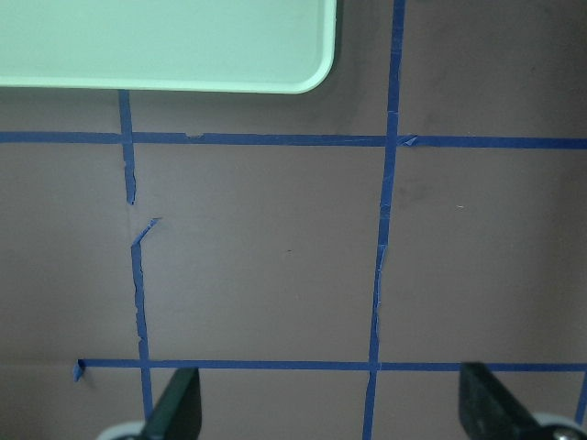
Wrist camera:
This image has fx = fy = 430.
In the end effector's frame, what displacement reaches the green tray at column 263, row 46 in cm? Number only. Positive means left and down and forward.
4.2, -18.8, 23.1
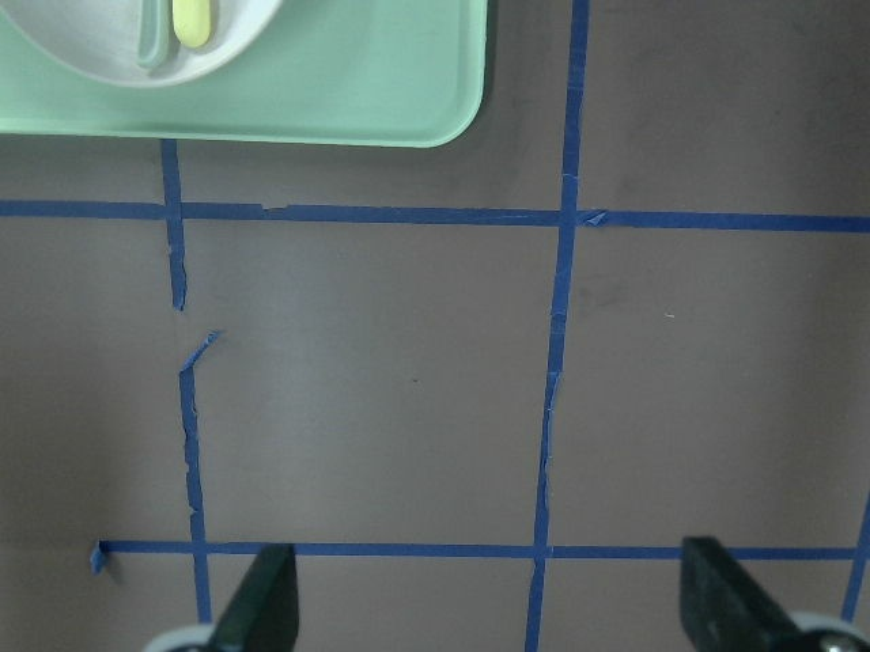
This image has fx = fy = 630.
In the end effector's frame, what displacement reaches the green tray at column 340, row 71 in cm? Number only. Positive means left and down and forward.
7.1, -18.5, 22.7
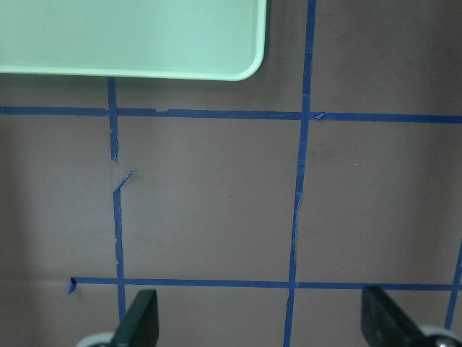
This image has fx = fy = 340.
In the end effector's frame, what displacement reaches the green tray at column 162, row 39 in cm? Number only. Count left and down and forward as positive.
9.8, -19.4, 26.3
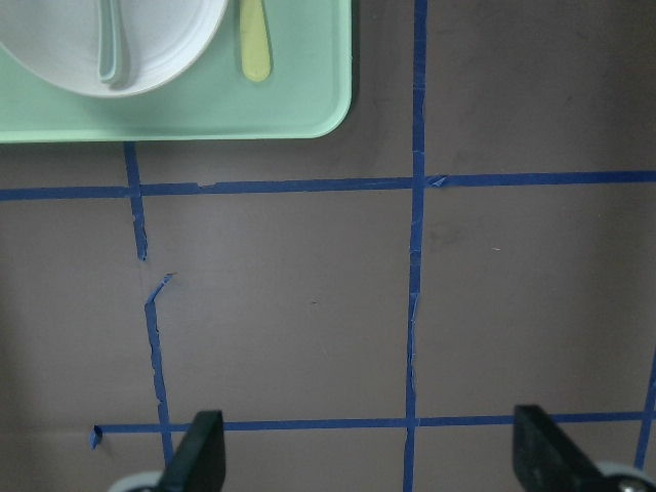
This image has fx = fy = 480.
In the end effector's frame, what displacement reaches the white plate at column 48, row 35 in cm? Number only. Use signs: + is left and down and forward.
23.5, -20.1, 23.0
